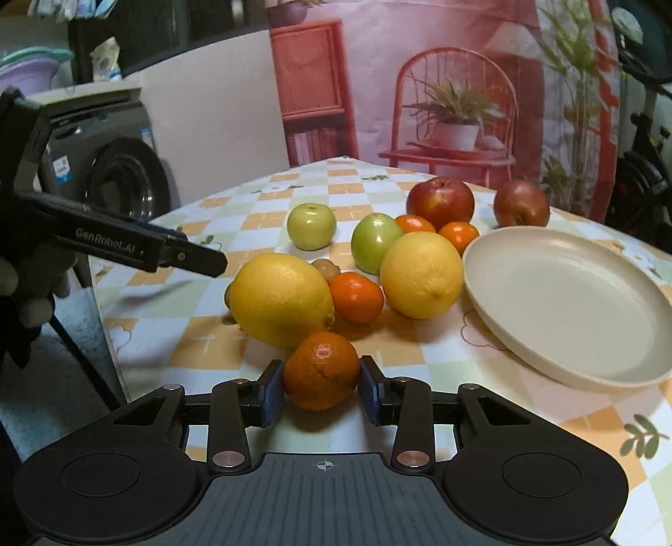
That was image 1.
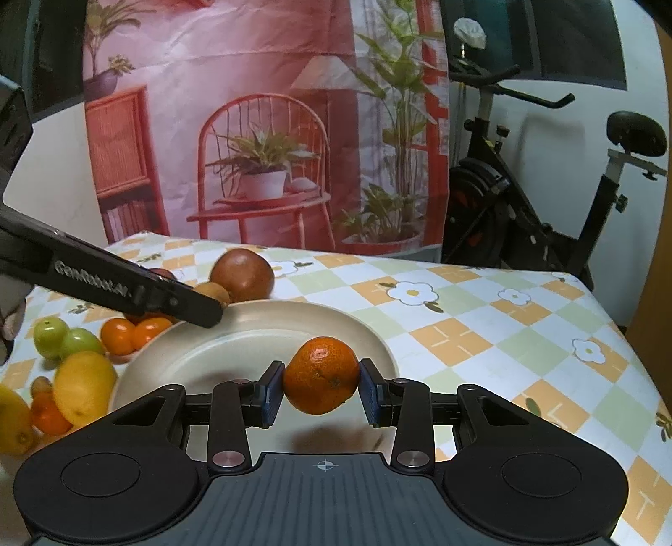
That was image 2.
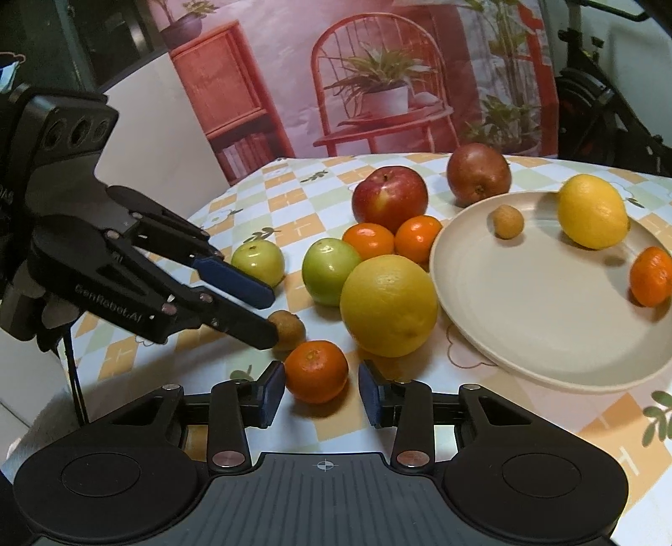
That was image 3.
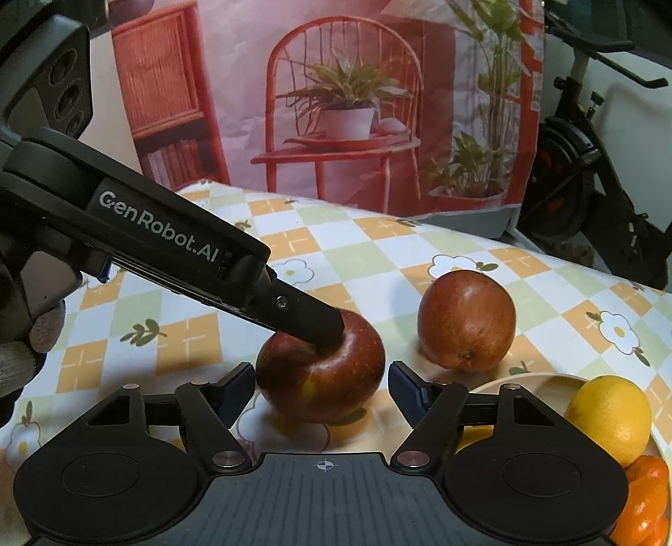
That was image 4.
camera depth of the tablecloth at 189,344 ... 22.6 centimetres
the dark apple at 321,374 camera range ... 12.5 centimetres
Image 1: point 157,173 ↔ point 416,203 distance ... 117.5 centimetres
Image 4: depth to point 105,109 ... 68.3 centimetres
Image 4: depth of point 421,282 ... 26.5 centimetres
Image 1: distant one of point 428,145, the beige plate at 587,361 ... Point 428,145
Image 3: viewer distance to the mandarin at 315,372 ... 14.5 centimetres
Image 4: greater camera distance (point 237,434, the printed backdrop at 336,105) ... The printed backdrop at 336,105
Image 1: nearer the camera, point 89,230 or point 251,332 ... Point 89,230
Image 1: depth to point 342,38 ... 65.7 centimetres
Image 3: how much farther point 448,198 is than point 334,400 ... 13.3 centimetres
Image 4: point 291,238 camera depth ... 33.4 centimetres
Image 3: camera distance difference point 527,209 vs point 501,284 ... 3.2 centimetres
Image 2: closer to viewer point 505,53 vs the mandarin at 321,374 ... The mandarin at 321,374
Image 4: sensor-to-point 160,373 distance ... 20.6 centimetres
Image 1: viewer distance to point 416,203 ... 27.7 centimetres
